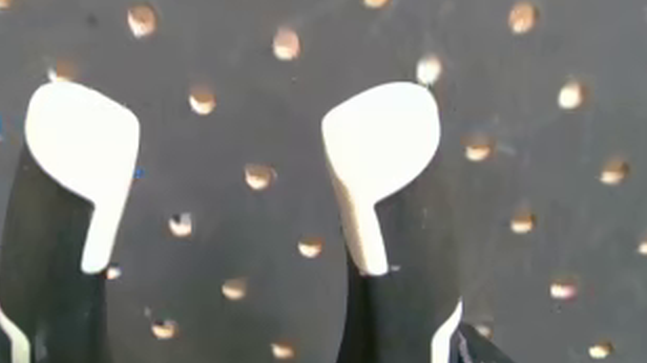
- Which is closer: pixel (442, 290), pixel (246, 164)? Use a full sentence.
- Of pixel (442, 290) and pixel (246, 164), the lower depth value goes to pixel (442, 290).
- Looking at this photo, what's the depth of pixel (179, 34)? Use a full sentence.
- The distance from the camera to pixel (179, 34) is 0.115 metres.
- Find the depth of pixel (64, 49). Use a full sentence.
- Pixel (64, 49) is at a depth of 0.114 metres.
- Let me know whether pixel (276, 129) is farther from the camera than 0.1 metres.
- Yep
